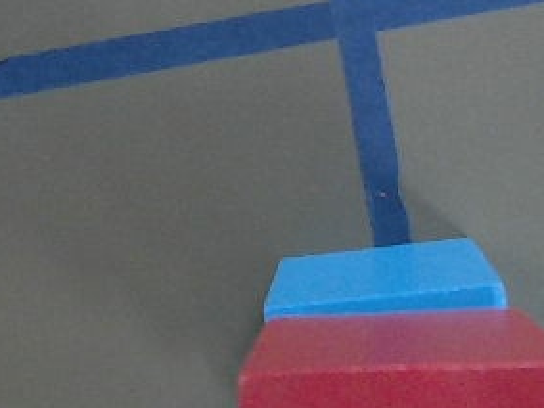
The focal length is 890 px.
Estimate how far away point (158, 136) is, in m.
0.230
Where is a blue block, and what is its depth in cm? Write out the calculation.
Location: (347, 292)
Edges: (273, 283), (495, 272)
Size in the image = √((495 − 273)² + (283 − 272)²) = 222 px
True size ≈ 5.0 cm
Distance from the camera = focal length × true size ÷ size in the image = 890 × 5.0 ÷ 222 = 20.0 cm
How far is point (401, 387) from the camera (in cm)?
12.8
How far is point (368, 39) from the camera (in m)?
0.230
